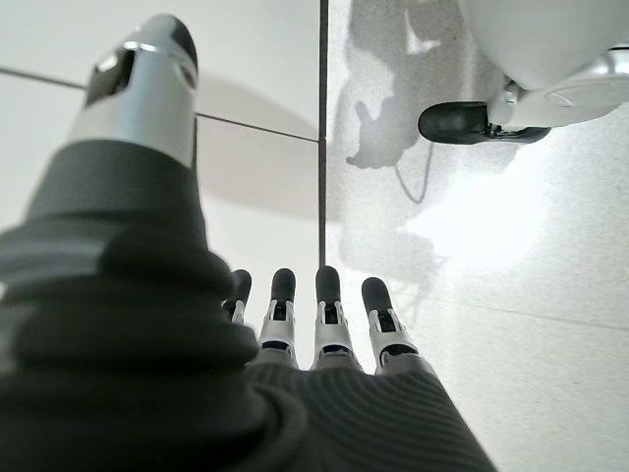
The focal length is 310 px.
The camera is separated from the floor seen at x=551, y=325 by 535 mm.
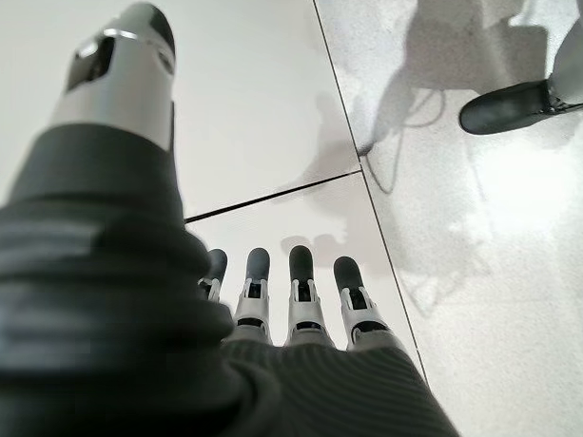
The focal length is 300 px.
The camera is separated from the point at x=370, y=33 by 553 mm.
